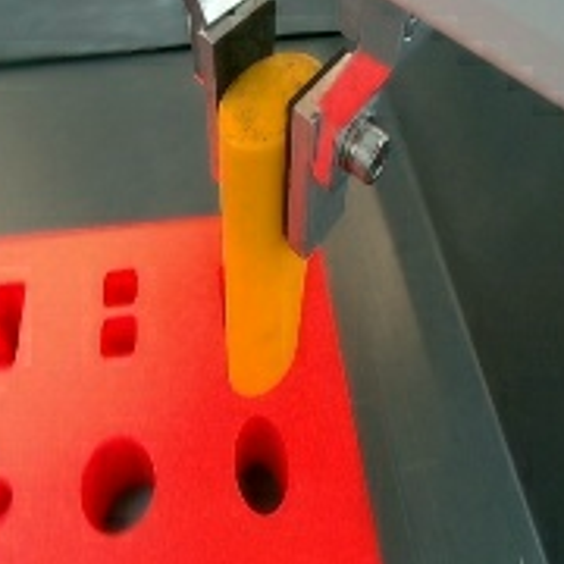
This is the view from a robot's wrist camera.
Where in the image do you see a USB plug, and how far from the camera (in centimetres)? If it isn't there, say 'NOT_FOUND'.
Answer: NOT_FOUND
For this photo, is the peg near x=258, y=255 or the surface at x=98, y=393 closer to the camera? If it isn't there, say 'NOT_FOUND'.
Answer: peg near x=258, y=255
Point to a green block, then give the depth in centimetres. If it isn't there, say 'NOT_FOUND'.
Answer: NOT_FOUND
